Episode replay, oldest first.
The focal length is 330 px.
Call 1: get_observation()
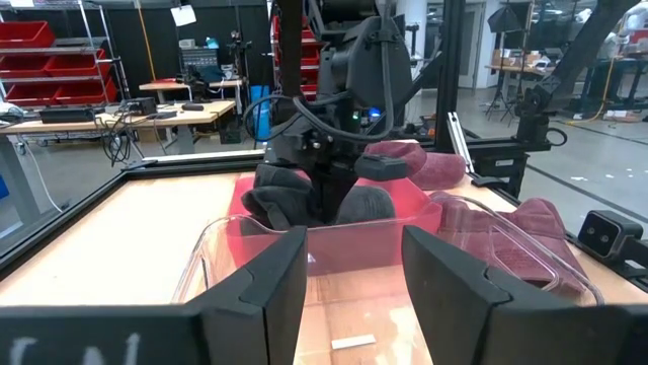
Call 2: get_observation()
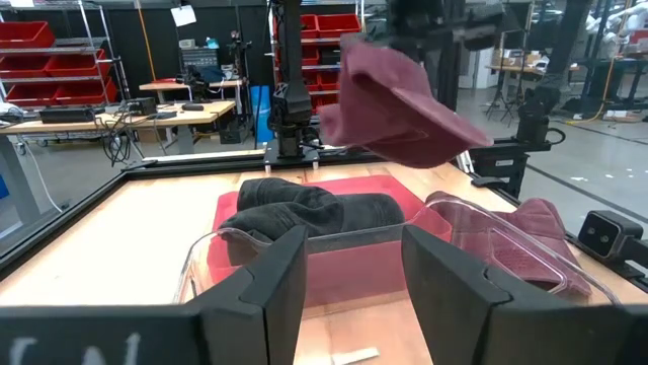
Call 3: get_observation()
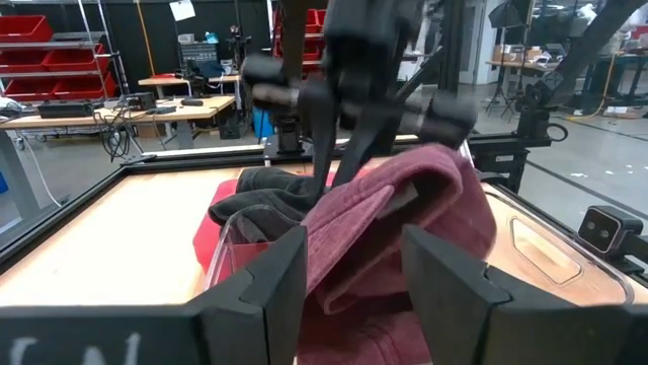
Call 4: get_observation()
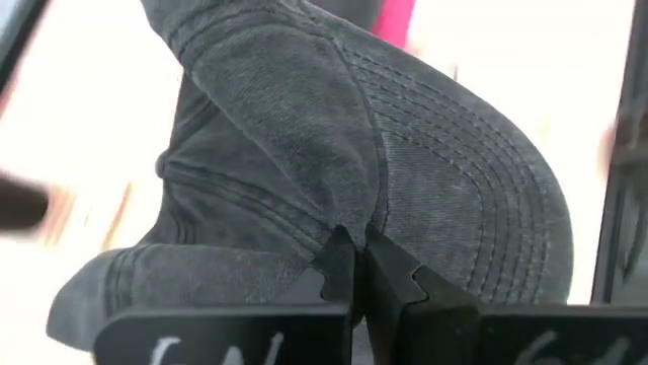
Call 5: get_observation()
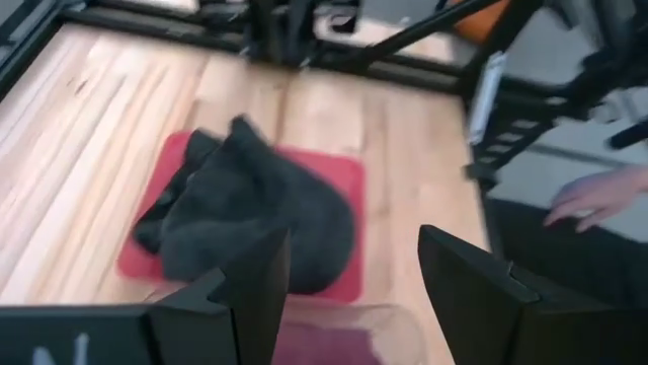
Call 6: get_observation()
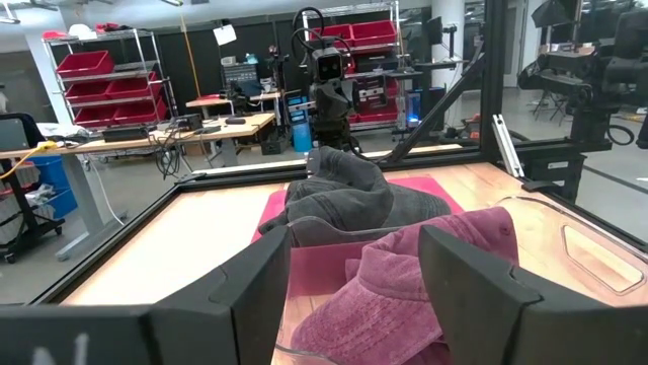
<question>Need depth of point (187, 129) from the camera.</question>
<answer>2.10m.</answer>
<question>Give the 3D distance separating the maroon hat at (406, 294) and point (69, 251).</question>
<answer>2.93m.</answer>
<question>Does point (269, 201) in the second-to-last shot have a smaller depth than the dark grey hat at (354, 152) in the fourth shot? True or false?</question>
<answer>False.</answer>
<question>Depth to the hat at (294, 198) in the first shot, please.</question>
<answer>0.38m.</answer>
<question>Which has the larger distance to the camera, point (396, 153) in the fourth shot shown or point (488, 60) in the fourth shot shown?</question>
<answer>Point (488, 60) in the fourth shot shown.</answer>
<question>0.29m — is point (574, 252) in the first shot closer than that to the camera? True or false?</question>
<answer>False.</answer>
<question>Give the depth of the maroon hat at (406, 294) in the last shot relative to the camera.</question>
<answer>0.22m.</answer>
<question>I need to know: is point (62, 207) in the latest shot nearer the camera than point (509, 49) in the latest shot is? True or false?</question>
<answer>False.</answer>
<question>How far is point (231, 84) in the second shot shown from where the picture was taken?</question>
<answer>3.47m.</answer>
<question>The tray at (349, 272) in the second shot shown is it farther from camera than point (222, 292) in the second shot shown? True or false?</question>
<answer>True.</answer>
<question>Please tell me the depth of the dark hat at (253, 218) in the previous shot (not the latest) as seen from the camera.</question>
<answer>0.34m.</answer>
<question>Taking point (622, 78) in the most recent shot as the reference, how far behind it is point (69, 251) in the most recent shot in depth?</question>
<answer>1.71m.</answer>
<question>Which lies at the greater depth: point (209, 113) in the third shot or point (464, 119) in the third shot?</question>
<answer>Point (209, 113) in the third shot.</answer>
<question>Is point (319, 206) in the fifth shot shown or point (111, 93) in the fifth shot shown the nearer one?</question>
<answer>Point (319, 206) in the fifth shot shown.</answer>
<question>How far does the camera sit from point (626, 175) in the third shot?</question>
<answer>2.77m.</answer>
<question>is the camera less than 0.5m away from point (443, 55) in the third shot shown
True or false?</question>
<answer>False.</answer>
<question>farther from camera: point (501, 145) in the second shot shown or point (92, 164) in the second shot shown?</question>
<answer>Point (92, 164) in the second shot shown.</answer>
